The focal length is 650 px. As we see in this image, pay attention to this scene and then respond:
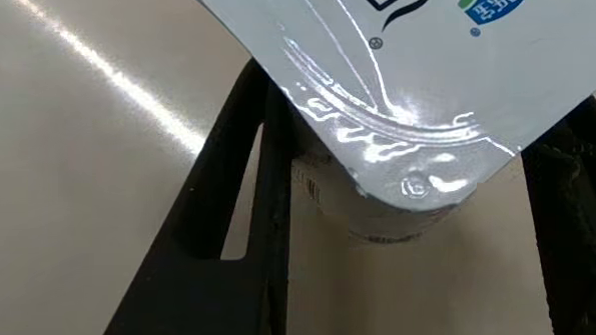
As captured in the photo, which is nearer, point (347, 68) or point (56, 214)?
point (347, 68)

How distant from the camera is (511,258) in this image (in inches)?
6.33

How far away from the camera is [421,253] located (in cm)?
16.0

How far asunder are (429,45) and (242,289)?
0.137 ft

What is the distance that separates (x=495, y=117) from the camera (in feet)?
0.287

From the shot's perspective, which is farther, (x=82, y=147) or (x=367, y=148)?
(x=82, y=147)

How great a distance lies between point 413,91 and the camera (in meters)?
0.089

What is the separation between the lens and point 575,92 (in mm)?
87

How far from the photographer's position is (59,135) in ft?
0.531

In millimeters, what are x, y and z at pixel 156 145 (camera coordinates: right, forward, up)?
(-34, 163, 6)

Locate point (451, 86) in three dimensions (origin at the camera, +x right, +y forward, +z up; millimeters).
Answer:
(21, 89, 11)

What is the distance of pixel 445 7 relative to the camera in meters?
0.093

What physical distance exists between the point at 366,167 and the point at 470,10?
0.029 meters

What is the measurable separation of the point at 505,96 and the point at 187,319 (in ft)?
0.164

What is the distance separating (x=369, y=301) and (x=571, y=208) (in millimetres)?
73

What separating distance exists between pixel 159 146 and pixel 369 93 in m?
0.085

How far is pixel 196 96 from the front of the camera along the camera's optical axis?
16.9cm

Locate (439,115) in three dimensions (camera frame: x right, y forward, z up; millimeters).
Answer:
(19, 88, 7)

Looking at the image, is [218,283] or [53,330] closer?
[218,283]

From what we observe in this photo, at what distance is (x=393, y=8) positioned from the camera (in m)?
0.094
